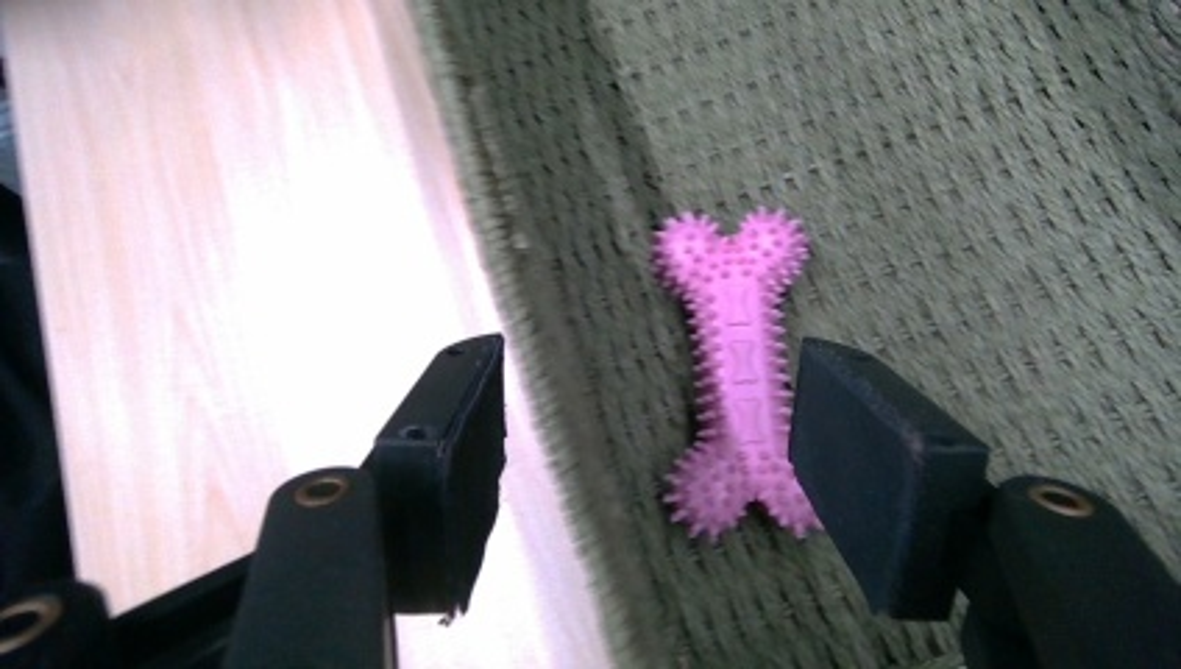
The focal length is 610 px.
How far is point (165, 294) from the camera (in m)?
0.288
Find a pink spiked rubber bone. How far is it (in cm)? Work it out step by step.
Pixel: (731, 271)
Opposite edges: (730, 239), (741, 515)
Size in pixels = sqrt((741 - 730)^2 + (515 - 239)^2) = 276 px
Real size ≈ 9.9 cm
Depth = focal length * real size / size in pixels = 610 * 9.9 / 276 = 21.9 cm
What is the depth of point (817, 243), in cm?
24.4
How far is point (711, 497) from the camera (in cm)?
21.4
